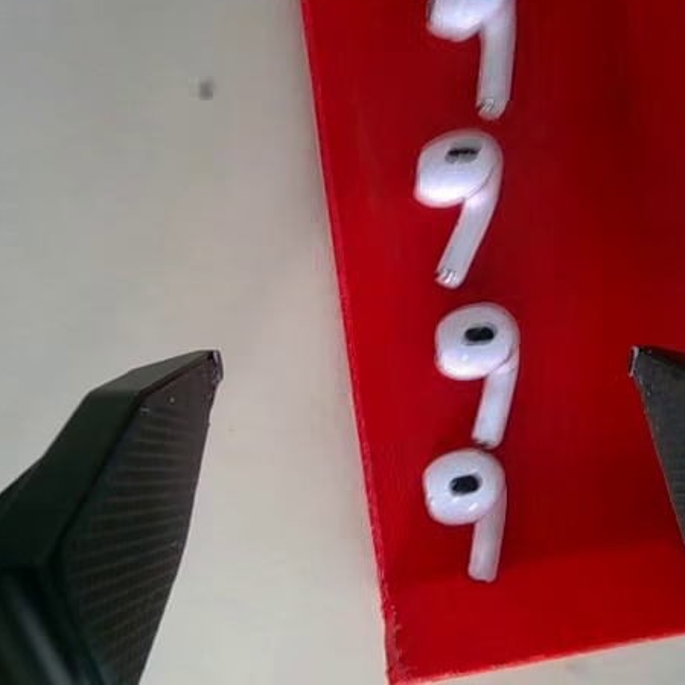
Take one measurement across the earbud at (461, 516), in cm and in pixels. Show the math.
Physical span ≈ 1.8 cm
Endpoints: (431, 516), (504, 516)
Span in the image = 504 - 431 = 73 px
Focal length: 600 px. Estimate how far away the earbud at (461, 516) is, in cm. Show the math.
Distance from the camera = focal length * physical span / span in the image = 600 * 1.8 / 73 = 14.8 cm
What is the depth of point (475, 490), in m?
0.148
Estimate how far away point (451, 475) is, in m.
0.148
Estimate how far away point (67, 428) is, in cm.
7.0
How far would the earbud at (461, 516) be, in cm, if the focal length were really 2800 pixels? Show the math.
Distance from the camera = focal length * physical span / span in the image = 2800 * 1.8 / 73 = 69.0 cm
